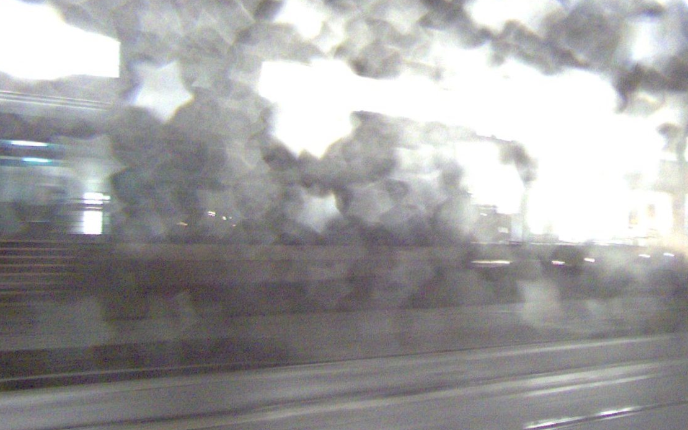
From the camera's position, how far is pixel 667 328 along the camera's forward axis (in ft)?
36.1

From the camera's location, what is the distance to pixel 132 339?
846 centimetres

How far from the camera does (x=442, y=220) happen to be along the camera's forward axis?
2254 cm

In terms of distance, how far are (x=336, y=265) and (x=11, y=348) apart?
529 inches

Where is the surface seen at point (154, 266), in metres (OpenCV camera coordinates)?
(-5.42, 1.46, 18.59)

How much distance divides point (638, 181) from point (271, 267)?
19323 mm

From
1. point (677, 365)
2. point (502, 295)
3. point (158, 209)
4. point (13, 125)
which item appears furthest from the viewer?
point (158, 209)

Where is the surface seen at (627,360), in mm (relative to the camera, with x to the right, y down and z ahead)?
(3738, 1844, 7597)

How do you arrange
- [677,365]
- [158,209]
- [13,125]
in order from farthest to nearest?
[158,209], [13,125], [677,365]

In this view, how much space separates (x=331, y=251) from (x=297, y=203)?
1.88m

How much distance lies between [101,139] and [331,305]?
8.73 metres

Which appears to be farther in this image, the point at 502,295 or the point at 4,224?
the point at 4,224

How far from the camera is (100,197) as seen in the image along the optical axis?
1811 centimetres

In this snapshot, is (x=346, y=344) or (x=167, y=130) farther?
(x=167, y=130)

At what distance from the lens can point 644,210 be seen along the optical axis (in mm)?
29445

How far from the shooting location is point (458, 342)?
932 centimetres

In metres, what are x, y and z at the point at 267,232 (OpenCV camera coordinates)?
(-2.36, 0.55, 19.93)

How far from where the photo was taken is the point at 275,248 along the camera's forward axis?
65.4 ft

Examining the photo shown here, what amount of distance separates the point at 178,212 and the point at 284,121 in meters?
4.21

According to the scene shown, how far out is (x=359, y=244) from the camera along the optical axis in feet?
69.1

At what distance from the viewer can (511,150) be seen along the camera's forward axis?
84.6 feet

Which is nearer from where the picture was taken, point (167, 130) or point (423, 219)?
point (167, 130)

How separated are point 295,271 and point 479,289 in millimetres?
6658
